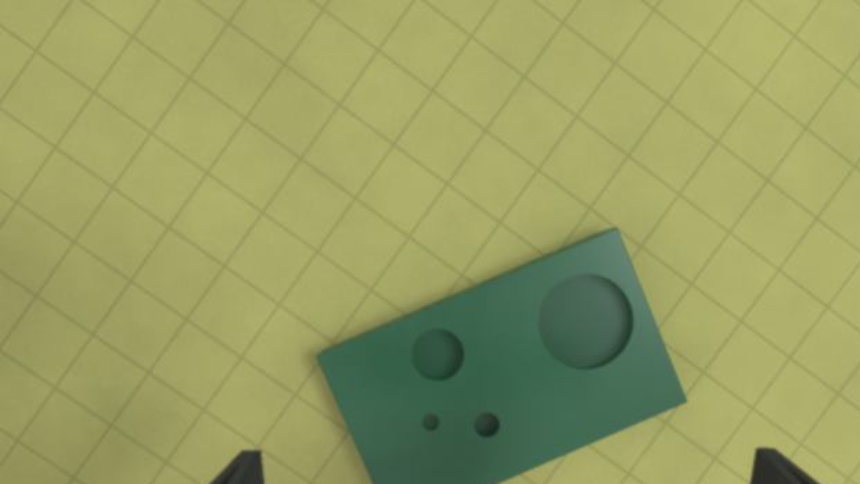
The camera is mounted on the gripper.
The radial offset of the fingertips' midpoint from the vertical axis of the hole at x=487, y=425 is 0.5 in.
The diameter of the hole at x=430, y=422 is 0.2 in.
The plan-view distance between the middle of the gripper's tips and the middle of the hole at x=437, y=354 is 0.7 in.
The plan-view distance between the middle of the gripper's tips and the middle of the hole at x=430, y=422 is 0.8 in.
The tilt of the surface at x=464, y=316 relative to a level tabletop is 0°.
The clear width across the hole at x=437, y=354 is 0.6 in.
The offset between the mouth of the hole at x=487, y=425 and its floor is 0.2 in.
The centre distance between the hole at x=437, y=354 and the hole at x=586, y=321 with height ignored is 1.8 in.
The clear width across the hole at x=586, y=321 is 1.1 in.
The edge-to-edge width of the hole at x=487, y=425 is 0.3 in.
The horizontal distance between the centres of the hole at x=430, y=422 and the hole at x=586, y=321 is 2.2 in.
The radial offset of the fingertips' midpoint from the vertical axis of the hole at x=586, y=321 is 1.4 in.
